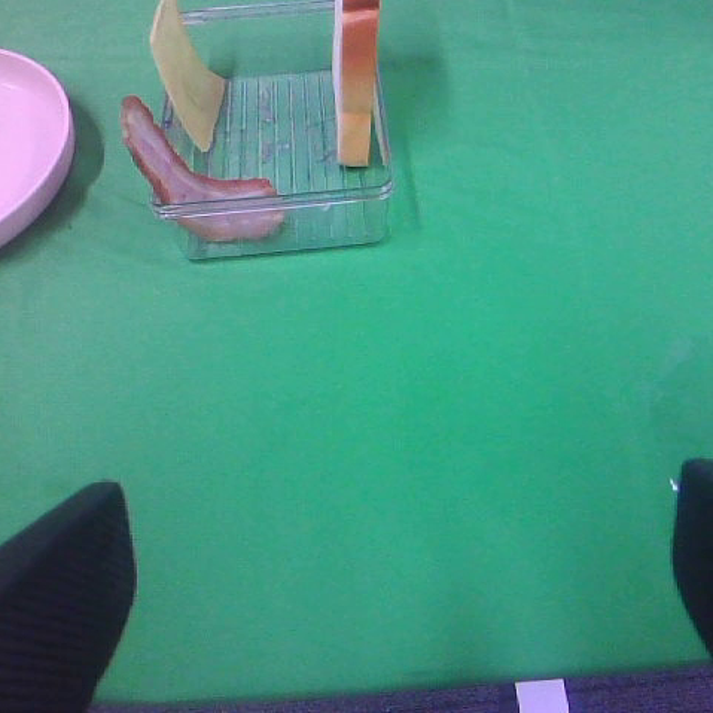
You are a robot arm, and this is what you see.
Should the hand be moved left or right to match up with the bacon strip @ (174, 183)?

left

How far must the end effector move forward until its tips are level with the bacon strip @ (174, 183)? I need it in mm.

320 mm

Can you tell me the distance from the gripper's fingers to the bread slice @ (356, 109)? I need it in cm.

36.2 cm

